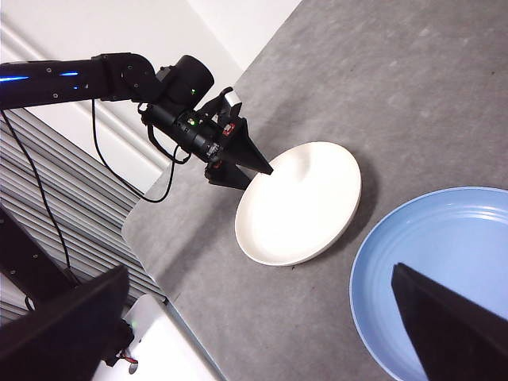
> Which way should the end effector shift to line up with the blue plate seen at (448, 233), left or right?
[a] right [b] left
a
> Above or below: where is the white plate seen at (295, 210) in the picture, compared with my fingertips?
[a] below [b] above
b
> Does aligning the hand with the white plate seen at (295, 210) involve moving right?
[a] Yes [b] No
a
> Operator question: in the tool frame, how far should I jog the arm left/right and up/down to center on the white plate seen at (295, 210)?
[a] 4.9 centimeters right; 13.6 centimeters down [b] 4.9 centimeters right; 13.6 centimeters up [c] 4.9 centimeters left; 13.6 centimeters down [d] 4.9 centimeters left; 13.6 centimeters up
a
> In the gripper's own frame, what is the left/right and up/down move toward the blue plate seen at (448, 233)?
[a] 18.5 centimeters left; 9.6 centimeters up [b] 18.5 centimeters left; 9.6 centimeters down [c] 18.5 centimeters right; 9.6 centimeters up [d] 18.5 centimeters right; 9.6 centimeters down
d
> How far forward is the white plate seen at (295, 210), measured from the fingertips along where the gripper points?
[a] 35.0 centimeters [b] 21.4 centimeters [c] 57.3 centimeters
a
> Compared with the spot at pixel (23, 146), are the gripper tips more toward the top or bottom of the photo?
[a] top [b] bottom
b
